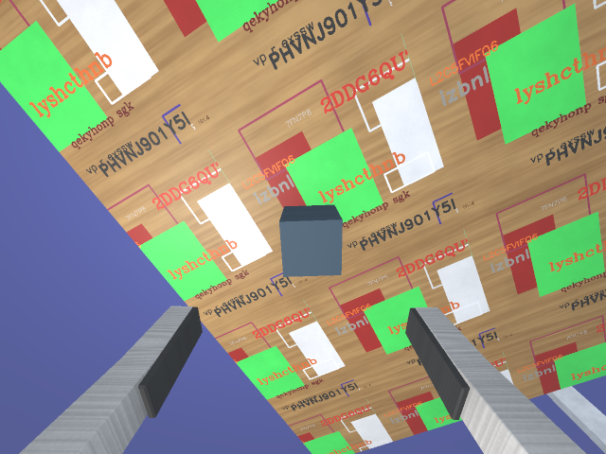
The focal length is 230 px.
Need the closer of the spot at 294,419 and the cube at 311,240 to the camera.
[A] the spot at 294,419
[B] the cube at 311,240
[B] the cube at 311,240
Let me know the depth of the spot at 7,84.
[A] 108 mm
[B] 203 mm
[B] 203 mm
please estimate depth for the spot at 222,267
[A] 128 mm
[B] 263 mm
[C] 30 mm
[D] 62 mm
[B] 263 mm
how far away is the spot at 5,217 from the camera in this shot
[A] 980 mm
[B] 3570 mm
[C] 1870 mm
[A] 980 mm
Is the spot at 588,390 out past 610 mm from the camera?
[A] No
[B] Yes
[B] Yes
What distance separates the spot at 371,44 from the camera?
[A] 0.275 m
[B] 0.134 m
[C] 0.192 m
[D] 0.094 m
[C] 0.192 m
